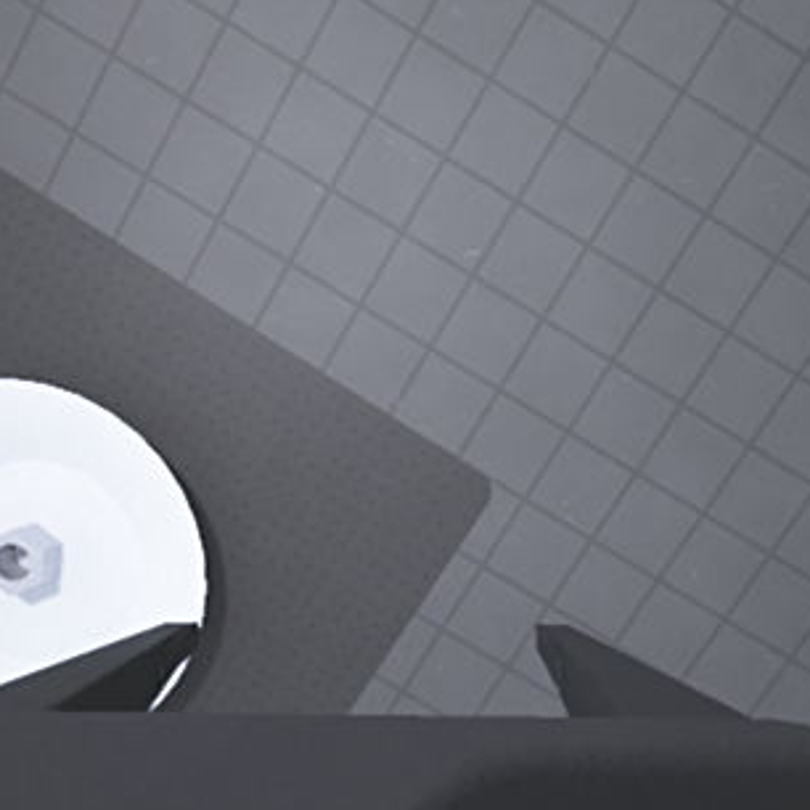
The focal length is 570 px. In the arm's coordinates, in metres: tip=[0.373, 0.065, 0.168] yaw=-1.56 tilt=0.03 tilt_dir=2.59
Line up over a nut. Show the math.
Nut: pixel (9, 565)
Where the gripper would land: (394, 499)
Gap right in the image ≈ -0.210 m
Gap up in the image ≈ -0.037 m
Image right, in the arm's axes = (cos(yaw), sin(yaw)) = (cos(-1.56), sin(-1.56)) = (0.011, -1.000)
Image up, in the arm's axes = (-sin(yaw), cos(yaw)) = (1.000, 0.011)
Move = gap right * image right + gap up * image up = -0.210 * (0.011, -1.000) + (-0.037) * (1.000, 0.011) = (-0.039, 0.210) m
Target = tip + move = (0.373, 0.065) + (-0.039, 0.210) = (0.334, 0.275) m
Distance to move = sqrt((-0.039)^2 + 0.210^2) = 0.214 m
Lined up before the move (within 0.02 m)? 0.214 >= 0.02, so no
